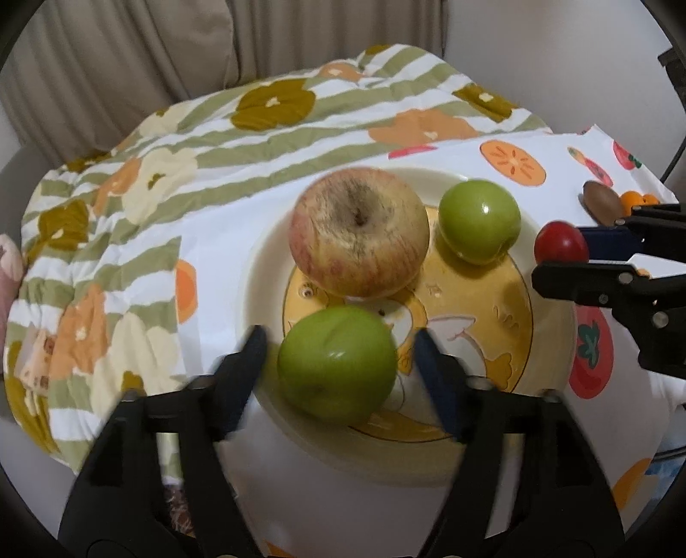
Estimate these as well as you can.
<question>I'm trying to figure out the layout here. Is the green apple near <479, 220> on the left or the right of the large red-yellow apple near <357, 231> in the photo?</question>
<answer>right</answer>
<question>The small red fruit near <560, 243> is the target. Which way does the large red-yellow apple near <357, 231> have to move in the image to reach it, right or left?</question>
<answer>right</answer>
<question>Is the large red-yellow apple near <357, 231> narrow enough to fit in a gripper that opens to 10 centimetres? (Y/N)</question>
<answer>Y</answer>
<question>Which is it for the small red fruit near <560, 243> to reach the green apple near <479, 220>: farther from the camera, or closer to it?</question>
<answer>farther</answer>
